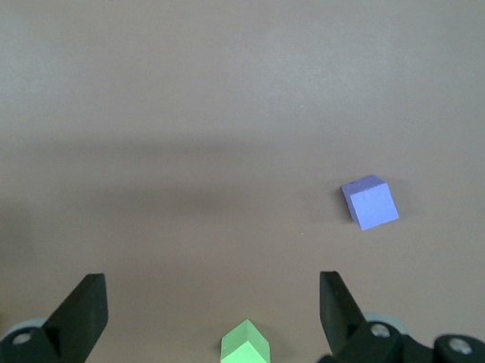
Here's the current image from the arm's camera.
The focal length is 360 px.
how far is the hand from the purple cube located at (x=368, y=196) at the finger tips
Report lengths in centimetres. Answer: The fingertips are 42.8 centimetres from the purple cube located at (x=368, y=196).
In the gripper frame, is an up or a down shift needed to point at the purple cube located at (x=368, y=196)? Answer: To aim directly at the purple cube located at (x=368, y=196), the end effector must shift, in its own frame, down.
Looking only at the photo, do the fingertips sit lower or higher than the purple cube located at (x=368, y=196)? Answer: In the photo, the fingertips appear lower than the purple cube located at (x=368, y=196).
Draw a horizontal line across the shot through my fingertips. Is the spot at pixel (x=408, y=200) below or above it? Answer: The spot at pixel (x=408, y=200) appears above the fingertips in the shot.
